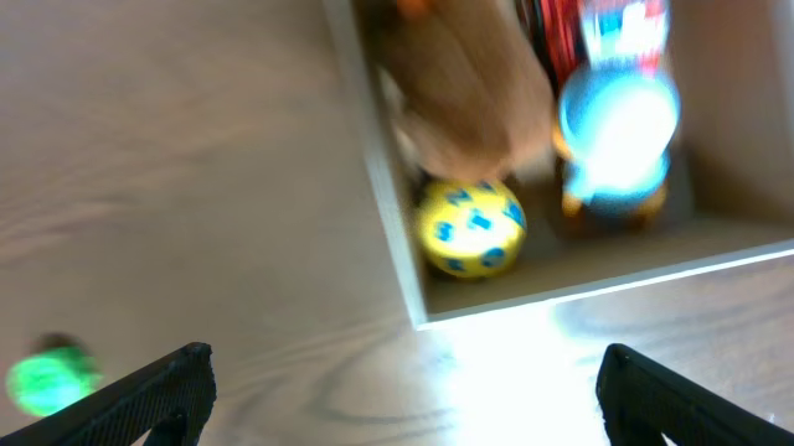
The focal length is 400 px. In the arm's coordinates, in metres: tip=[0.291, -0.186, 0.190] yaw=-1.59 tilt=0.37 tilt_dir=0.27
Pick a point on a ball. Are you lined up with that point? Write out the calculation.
Ball: pixel (469, 214)
Spot straight below the gripper: (424, 254)
Error right in the image ~ 0.026 m
Error up in the image ~ 0.024 m
Image right, in the arm's axes = (cos(yaw), sin(yaw)) = (cos(-1.59), sin(-1.59)) = (-0.019, -1.000)
Image up, in the arm's axes = (-sin(yaw), cos(yaw)) = (1.000, -0.019)
Move = error right * image right + error up * image up = 0.026 * (-0.019, -1.000) + 0.024 * (1.000, -0.019) = (0.024, -0.026) m
Target = tip + move = (0.291, -0.186) + (0.024, -0.026) = (0.315, -0.212) m
Length of the move = sqrt(0.024**2 + (-0.026)**2) = 0.035 m
Lined up (within 0.02 m)? 0.035 >= 0.02, so no
